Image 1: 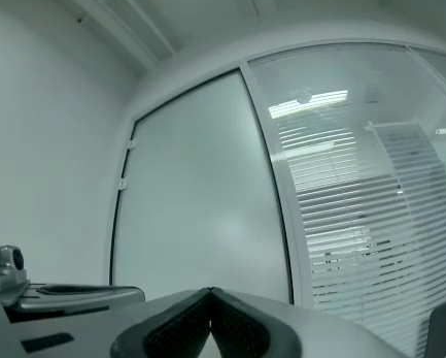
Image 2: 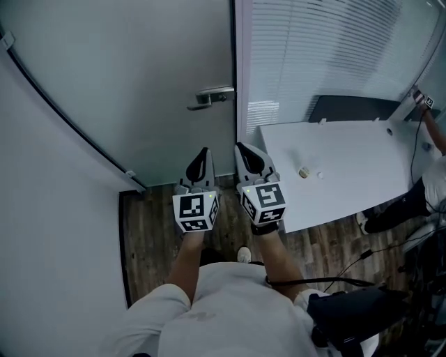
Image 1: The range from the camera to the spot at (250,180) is 0.58 metres.
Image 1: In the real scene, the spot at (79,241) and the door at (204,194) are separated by 0.91 metres, point to point.
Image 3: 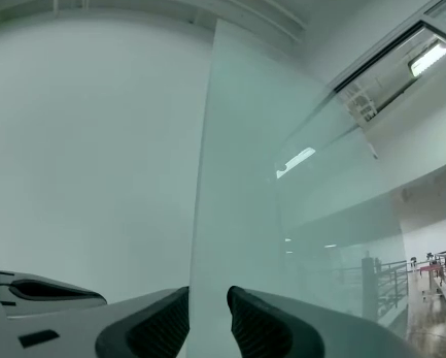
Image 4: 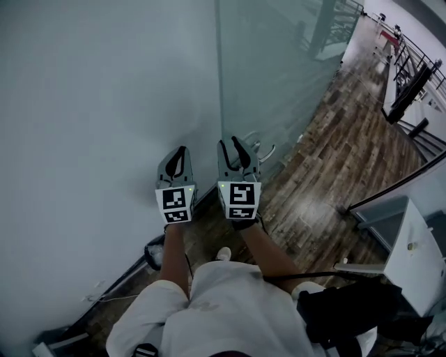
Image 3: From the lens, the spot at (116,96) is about 0.45 metres away.
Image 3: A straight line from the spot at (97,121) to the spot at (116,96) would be 0.13 metres long.
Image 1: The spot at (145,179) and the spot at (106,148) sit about 0.69 metres from each other.
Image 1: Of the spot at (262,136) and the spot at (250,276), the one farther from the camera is the spot at (262,136).
